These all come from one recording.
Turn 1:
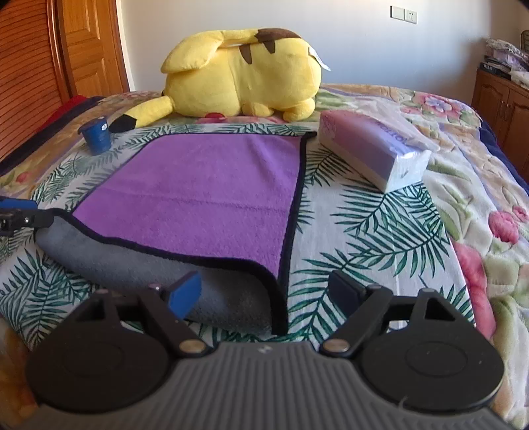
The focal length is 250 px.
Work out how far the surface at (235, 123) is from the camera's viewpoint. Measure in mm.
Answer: 425 millimeters
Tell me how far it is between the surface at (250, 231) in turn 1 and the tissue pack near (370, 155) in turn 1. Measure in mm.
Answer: 165 millimeters
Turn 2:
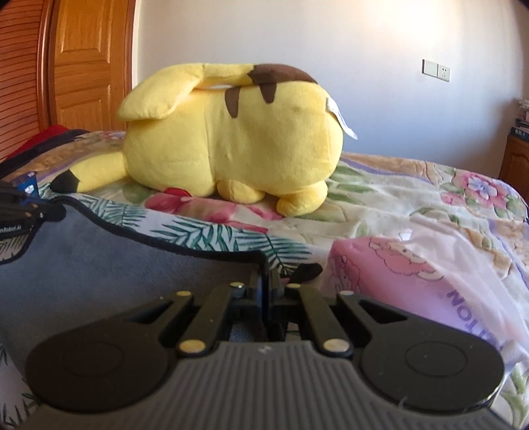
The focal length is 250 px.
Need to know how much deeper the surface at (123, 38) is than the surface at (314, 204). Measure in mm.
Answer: 731 millimeters
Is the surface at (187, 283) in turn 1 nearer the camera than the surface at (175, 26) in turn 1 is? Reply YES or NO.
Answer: YES
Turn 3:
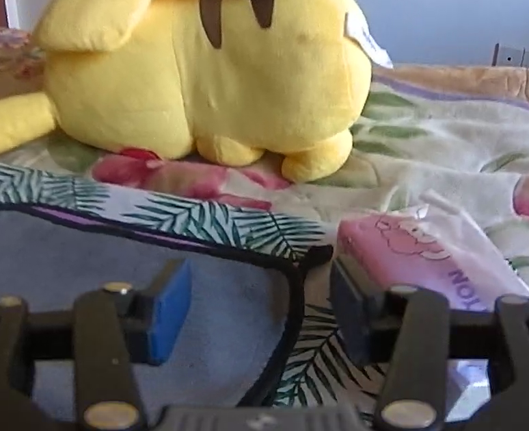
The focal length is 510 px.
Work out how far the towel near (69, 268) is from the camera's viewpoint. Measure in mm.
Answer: 353 millimeters
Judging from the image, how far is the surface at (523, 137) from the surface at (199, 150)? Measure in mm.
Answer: 390 millimeters
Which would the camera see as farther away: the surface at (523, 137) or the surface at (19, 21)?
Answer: the surface at (19, 21)
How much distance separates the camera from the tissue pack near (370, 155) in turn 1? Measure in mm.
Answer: 261 millimeters
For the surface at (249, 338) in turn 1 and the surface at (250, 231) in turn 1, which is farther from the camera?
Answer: the surface at (250, 231) in turn 1
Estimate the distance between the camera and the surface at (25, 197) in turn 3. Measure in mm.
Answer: 436 millimeters
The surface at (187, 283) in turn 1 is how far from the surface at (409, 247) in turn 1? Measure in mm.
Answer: 197 millimeters
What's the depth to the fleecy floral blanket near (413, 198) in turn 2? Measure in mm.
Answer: 395 millimeters
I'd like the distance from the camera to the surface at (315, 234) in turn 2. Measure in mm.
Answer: 291 millimeters
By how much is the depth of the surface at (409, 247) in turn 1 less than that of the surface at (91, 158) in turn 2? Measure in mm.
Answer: 128 millimeters
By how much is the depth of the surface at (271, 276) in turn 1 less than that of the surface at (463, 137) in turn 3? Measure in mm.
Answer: 418 millimeters
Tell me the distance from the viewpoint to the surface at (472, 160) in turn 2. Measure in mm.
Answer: 962 millimeters
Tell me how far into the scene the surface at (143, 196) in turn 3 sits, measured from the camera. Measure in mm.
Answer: 439 millimeters
